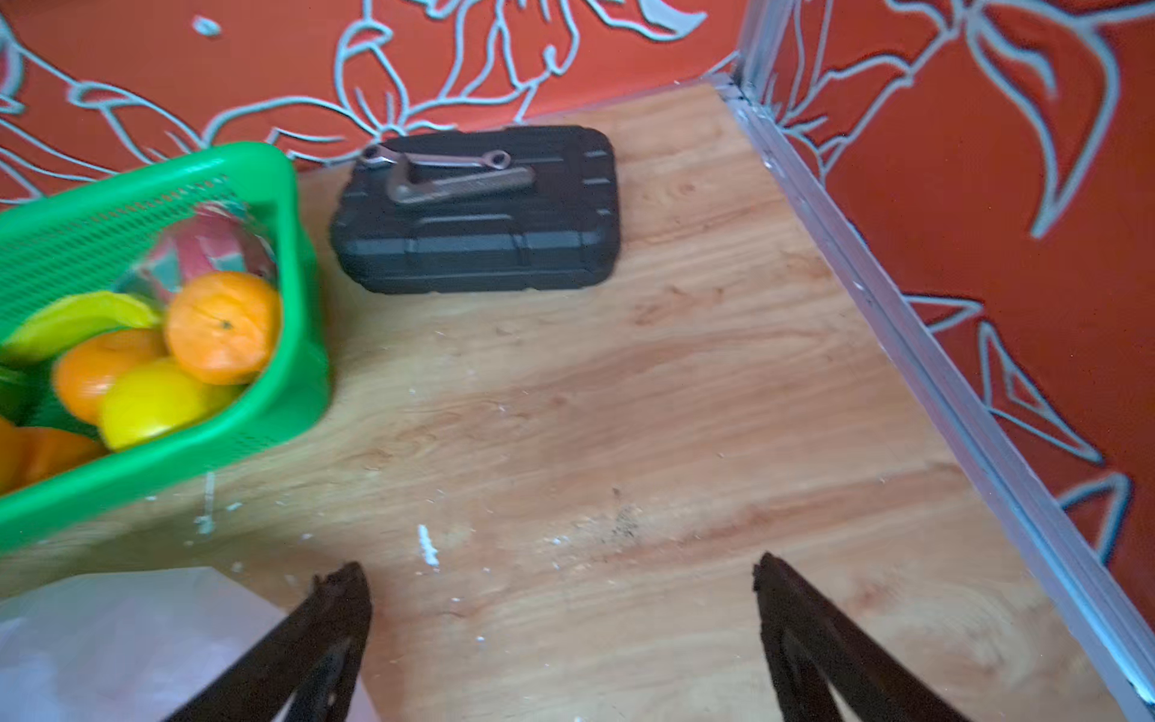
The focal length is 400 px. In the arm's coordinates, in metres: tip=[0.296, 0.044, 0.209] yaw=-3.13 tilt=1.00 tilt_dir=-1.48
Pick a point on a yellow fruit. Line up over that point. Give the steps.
Yellow fruit: pixel (154, 402)
Where the gripper would land: (596, 592)
Error right in the image ≈ -0.288 m
Error up in the image ≈ 0.105 m
Image right, in the arm's axes = (cos(yaw), sin(yaw)) = (cos(-3.13), sin(-3.13)) = (-1.000, -0.012)
Image up, in the arm's axes = (-sin(yaw), cos(yaw)) = (0.012, -1.000)
Move = error right * image right + error up * image up = -0.288 * (-1.000, -0.012) + 0.105 * (0.012, -1.000) = (0.289, -0.102) m
Goal = tip + move = (0.296, 0.044) + (0.289, -0.102) = (0.585, -0.058) m
Distance to move = sqrt(0.289^2 + (-0.102)^2) = 0.306 m
Lined up before moving (within 0.02 m)? 0.306 >= 0.02, so no
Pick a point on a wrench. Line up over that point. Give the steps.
Wrench: pixel (379, 154)
Where the gripper would land: (596, 592)
Error right in the image ≈ -0.175 m
Error up in the image ≈ 0.320 m
Image right, in the arm's axes = (cos(yaw), sin(yaw)) = (cos(-3.13), sin(-3.13)) = (-1.000, -0.012)
Image up, in the arm's axes = (-sin(yaw), cos(yaw)) = (0.012, -1.000)
Move = error right * image right + error up * image up = -0.175 * (-1.000, -0.012) + 0.320 * (0.012, -1.000) = (0.179, -0.318) m
Goal = tip + move = (0.296, 0.044) + (0.179, -0.318) = (0.475, -0.274) m
Distance to move = sqrt(0.179^2 + (-0.318)^2) = 0.365 m
Lined up before moving (within 0.02 m)? 0.365 >= 0.02, so no
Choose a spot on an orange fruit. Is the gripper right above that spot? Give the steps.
Orange fruit: pixel (222, 327)
Where the gripper would land: (596, 592)
Error right in the image ≈ -0.233 m
Error up in the image ≈ 0.143 m
Image right, in the arm's axes = (cos(yaw), sin(yaw)) = (cos(-3.13), sin(-3.13)) = (-1.000, -0.012)
Image up, in the arm's axes = (-sin(yaw), cos(yaw)) = (0.012, -1.000)
Move = error right * image right + error up * image up = -0.233 * (-1.000, -0.012) + 0.143 * (0.012, -1.000) = (0.235, -0.140) m
Goal = tip + move = (0.296, 0.044) + (0.235, -0.140) = (0.531, -0.096) m
Distance to move = sqrt(0.235^2 + (-0.140)^2) = 0.274 m
Lined up (within 0.02 m)? 0.274 >= 0.02, so no
